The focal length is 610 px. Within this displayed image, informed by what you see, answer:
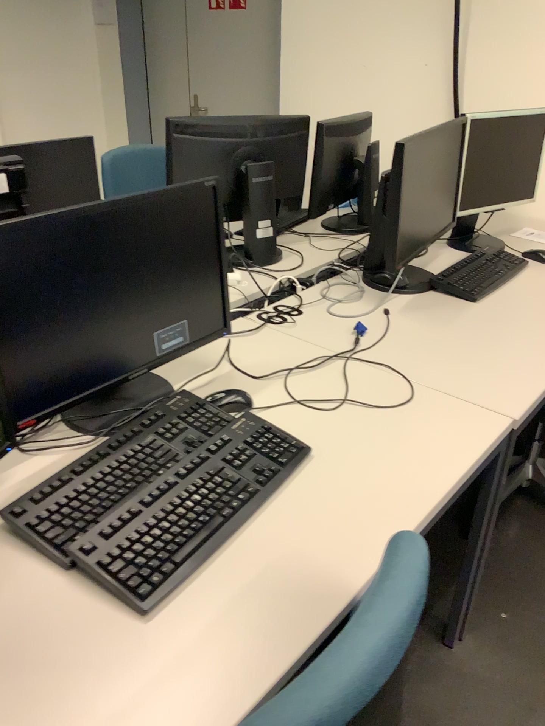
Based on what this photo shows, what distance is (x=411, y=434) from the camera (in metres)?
1.25

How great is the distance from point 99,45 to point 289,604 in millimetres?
4298

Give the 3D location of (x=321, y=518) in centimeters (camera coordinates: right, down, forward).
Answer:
(8, 28, 103)

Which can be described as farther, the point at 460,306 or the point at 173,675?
the point at 460,306

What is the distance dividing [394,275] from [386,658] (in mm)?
1427

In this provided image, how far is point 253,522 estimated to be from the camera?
102cm

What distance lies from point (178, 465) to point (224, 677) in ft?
1.31

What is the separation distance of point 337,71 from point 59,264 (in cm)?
244

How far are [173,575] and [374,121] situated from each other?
2.65 meters

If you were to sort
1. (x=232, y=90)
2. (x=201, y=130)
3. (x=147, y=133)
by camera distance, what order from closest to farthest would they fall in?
(x=201, y=130), (x=232, y=90), (x=147, y=133)

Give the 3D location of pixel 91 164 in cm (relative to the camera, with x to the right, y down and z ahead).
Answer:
(-45, -47, 151)

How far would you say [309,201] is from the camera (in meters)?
2.34

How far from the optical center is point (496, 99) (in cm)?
260

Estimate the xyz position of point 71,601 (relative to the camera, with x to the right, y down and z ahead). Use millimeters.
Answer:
(-287, 352, 870)

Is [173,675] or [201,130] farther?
[201,130]

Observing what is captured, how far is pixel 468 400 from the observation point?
1362 millimetres

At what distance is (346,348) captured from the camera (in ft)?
5.19

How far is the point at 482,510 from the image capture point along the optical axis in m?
1.45

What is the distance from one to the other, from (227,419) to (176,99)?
3446 mm

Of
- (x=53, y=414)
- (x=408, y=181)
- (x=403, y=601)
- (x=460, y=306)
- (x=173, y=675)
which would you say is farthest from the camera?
(x=460, y=306)

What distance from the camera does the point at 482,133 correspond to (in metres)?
2.14

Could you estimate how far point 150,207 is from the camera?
3.92 feet

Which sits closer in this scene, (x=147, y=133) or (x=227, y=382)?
(x=227, y=382)
